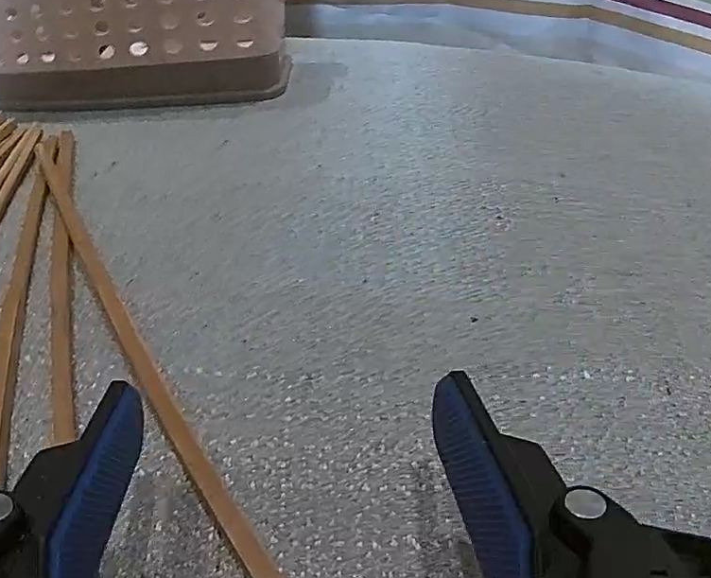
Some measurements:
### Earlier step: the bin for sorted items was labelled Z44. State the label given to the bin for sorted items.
The bin for sorted items was labelled Z44.

### Compared with the grey table @ x=611, y=290, is the surface at x=600, y=563 closer to the camera? Return a boolean.
True

### Less than 100 millimetres between the lens and the surface at x=502, y=556? Return a boolean.
True

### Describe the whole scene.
A gripper with two black fingers and blue ridged pads reaches over a speckled grey surface. Several thin brown sticks lie on the left side, some of them overlapping. A brownish container with round holes stands at the back left, and striped pale material is visible along the top right.

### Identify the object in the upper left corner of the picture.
It is a brownish container with rows of round holes in its side.

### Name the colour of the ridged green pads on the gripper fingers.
They're blue, not green.

